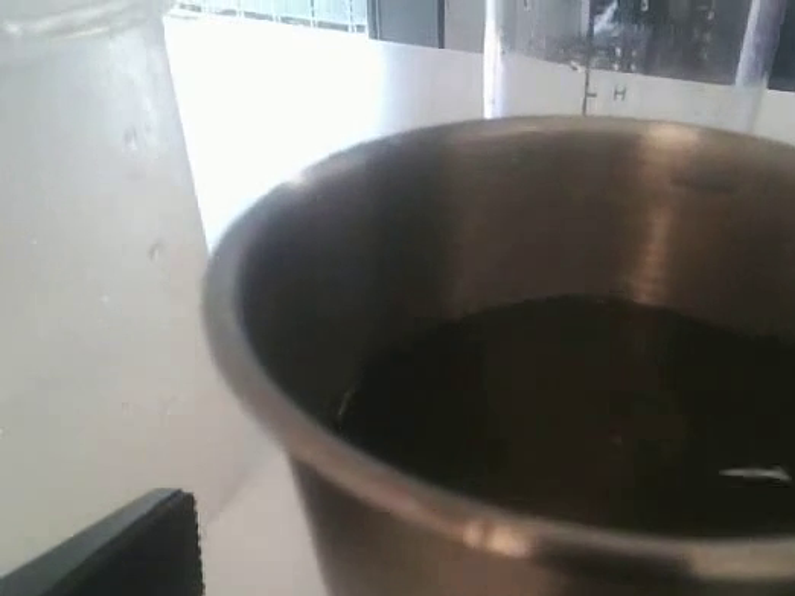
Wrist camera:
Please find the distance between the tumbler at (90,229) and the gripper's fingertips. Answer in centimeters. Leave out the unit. 9.9
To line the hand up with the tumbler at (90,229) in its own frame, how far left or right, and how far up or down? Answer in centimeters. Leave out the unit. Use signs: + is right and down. -7.9, -3.9
